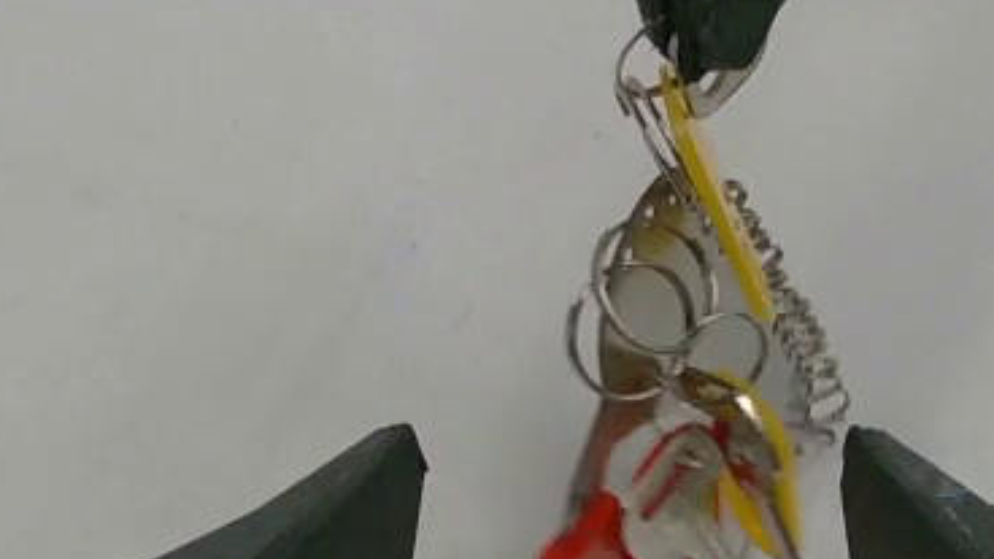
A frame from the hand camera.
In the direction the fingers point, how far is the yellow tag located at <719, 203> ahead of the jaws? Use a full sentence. Measured along the approach axis, the fingertips are short of the yellow tag located at <719, 203> by 38 mm.
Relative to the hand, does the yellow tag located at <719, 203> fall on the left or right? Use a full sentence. For alignment with the yellow tag located at <719, 203>, the direction of travel is right.
